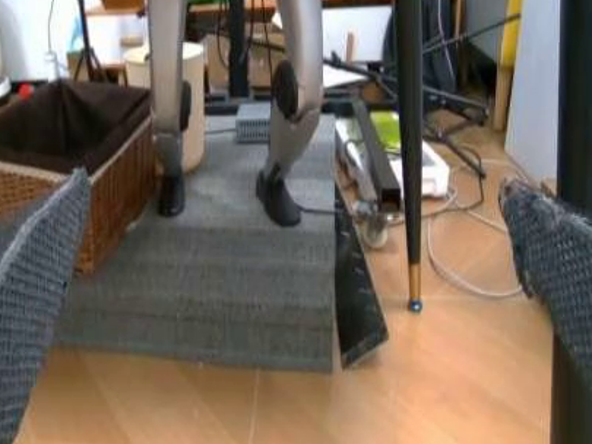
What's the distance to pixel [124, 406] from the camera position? 873 millimeters
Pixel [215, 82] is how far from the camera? 2019 millimeters
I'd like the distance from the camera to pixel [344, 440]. 830 millimeters
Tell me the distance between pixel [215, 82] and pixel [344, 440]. 1466 millimeters
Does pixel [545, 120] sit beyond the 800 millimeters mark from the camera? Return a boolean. true
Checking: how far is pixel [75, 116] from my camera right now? 1236 millimeters
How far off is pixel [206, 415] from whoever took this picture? 862 millimeters
